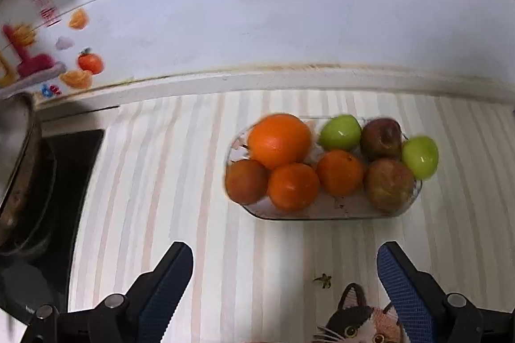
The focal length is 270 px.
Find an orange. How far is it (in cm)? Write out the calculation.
Location: (280, 139)
Endpoints: (248, 150), (309, 130)
Size in the image = sqrt((309 - 248)^2 + (150 - 130)^2) = 64 px
Real size: about 8.3 cm
Depth = focal length * real size / size in the image = 270 * 8.3 / 64 = 35.0 cm
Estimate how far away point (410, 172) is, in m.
0.318
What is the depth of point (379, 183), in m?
0.312
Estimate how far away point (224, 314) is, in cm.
30.0
